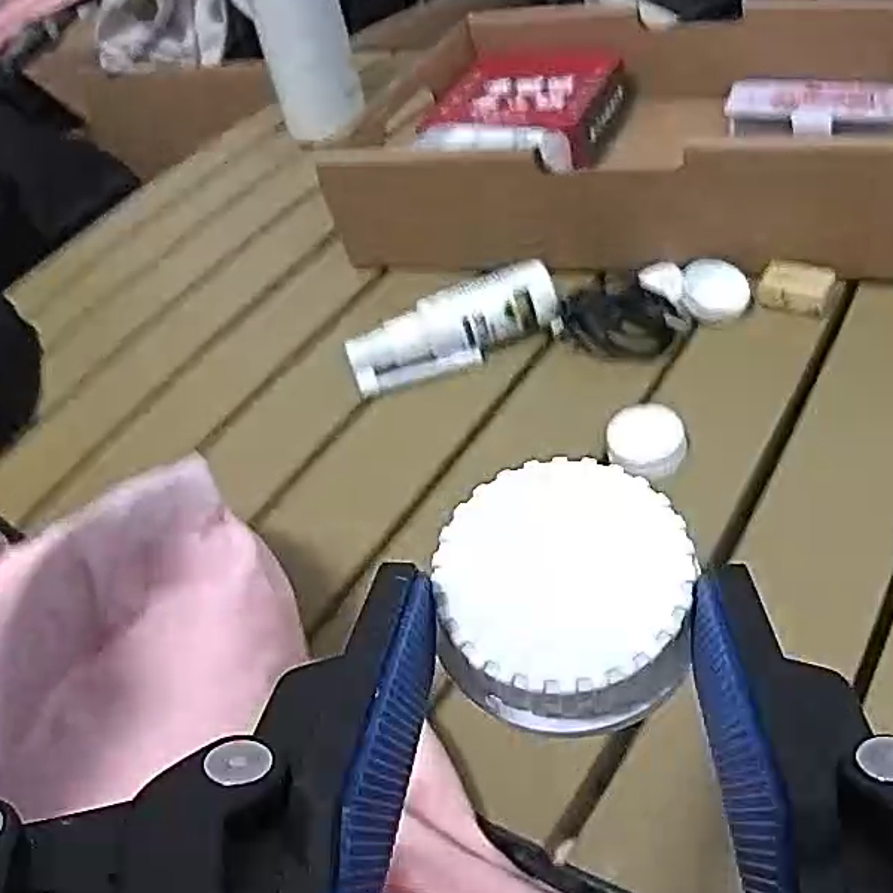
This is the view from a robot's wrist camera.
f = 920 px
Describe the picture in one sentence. A gripper with blue pads is around a round container with a white ridged lid, above a slatted table with a white tube, a dark cable, small white round items, pink cloth and an open cardboard box holding a red box.
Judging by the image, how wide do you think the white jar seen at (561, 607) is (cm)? 3.4 centimetres
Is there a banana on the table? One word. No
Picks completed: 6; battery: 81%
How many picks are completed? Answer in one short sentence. 6 picks are completed.
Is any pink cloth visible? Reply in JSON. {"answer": "yes"}
